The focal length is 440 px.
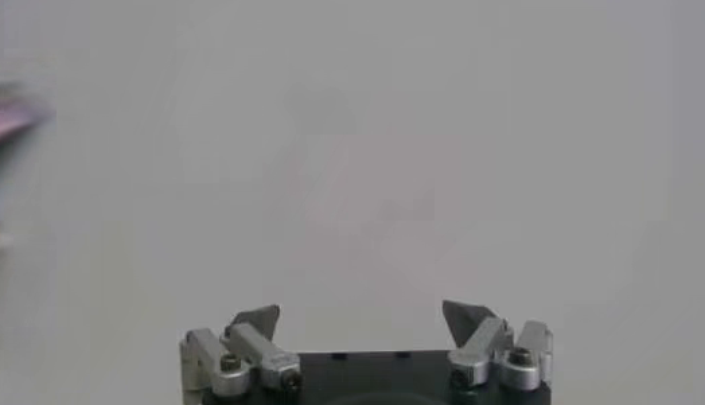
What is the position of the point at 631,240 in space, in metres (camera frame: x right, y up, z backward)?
(0.263, -0.036, -0.414)

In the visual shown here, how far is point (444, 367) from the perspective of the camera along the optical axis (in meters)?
0.156

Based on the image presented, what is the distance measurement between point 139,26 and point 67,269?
1.332 ft

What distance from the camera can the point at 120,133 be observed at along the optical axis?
0.692 metres

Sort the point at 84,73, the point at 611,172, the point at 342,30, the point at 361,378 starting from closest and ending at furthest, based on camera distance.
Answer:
the point at 361,378
the point at 611,172
the point at 342,30
the point at 84,73

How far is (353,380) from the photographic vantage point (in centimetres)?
15.0

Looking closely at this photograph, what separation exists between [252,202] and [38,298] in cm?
42.5

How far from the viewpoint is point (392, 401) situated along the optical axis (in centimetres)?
13.6

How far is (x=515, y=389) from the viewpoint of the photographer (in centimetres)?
14.8

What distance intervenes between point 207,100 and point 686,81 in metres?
0.539

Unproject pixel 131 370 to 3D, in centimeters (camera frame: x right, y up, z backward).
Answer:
(-25.8, -19.6, -50.6)

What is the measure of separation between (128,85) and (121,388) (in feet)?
1.527

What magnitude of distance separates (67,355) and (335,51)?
52.4 cm

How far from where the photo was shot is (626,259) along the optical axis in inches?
16.32

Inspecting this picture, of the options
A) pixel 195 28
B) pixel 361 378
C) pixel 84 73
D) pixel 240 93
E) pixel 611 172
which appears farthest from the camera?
pixel 84 73

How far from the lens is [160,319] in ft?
1.677

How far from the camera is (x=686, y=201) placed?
1.360ft

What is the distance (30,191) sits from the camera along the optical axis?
788mm

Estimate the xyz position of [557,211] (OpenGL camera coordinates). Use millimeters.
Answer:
(191, -9, -413)

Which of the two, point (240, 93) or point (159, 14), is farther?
point (159, 14)

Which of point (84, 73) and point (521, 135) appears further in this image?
point (84, 73)

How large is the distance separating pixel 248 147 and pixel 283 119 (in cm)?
5.7
